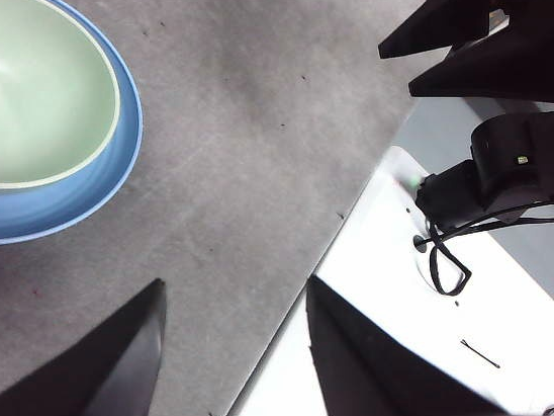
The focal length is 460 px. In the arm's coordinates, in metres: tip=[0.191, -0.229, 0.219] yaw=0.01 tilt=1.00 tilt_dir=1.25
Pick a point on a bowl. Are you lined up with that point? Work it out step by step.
Bowl: at (3, 79)
Where the gripper would land if lowered straight down: (88, 392)
Gap right in the picture ≈ -0.091 m
Gap up in the picture ≈ 0.170 m
Picture right, in the arm's axes = (cos(yaw), sin(yaw)) = (cos(0.01), sin(0.01)) = (1.000, 0.010)
Picture up, in the arm's axes = (-sin(yaw), cos(yaw)) = (-0.010, 1.000)
Move = gap right · picture right + gap up · picture up = -0.091 · (1.000, 0.010) + 0.170 · (-0.010, 1.000) = (-0.093, 0.169) m
Goal = tip + move = (0.191, -0.229) + (-0.093, 0.169) = (0.098, -0.060) m
Length of the move = √((-0.093)² + 0.169²) = 0.193 m
Lined up (within 0.02 m)? 0.193 ≥ 0.02, so no
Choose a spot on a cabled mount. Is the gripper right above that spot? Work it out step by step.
Cabled mount: at (493, 181)
Where the gripper would land if lowered straight down: (88, 392)
Gap right in the picture ≈ 0.310 m
Gap up in the picture ≈ 0.179 m
Picture right, in the arm's axes = (cos(yaw), sin(yaw)) = (cos(0.01), sin(0.01)) = (1.000, 0.010)
Picture up, in the arm's axes = (-sin(yaw), cos(yaw)) = (-0.010, 1.000)
Move = gap right · picture right + gap up · picture up = 0.310 · (1.000, 0.010) + 0.179 · (-0.010, 1.000) = (0.308, 0.182) m
Goal = tip + move = (0.191, -0.229) + (0.308, 0.182) = (0.499, -0.047) m
Length of the move = √(0.308² + 0.182²) = 0.358 m
Lined up (within 0.02 m)? 0.358 ≥ 0.02, so no
